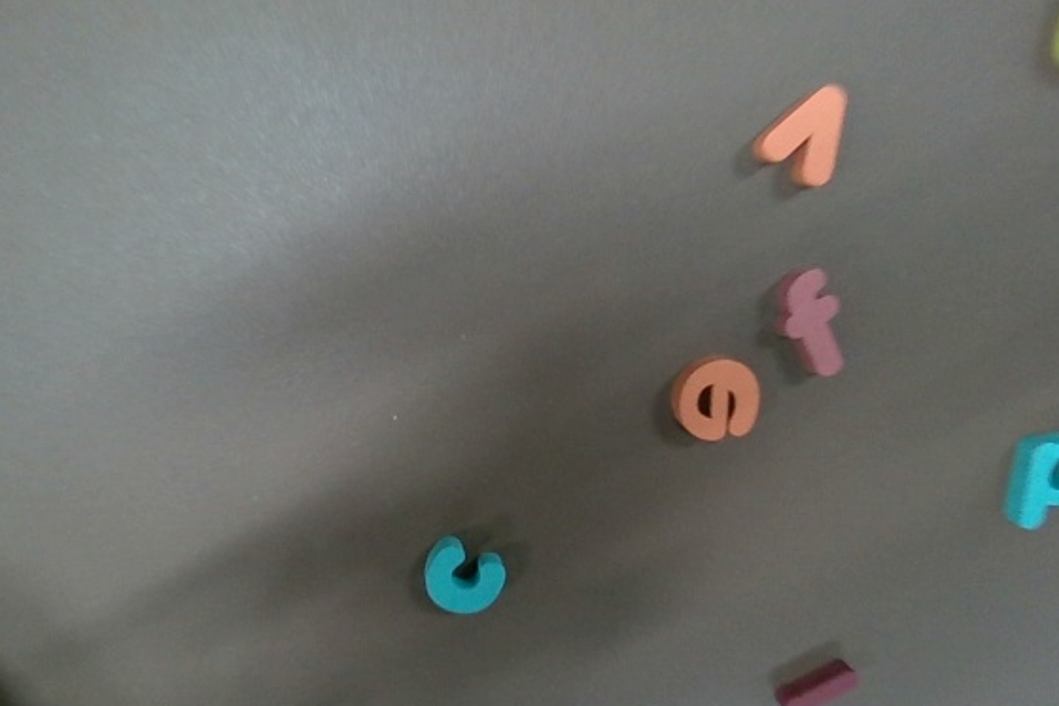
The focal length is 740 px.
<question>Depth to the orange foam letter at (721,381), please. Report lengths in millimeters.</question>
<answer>221 millimeters.</answer>
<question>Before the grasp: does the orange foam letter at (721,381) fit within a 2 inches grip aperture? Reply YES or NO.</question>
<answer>YES.</answer>
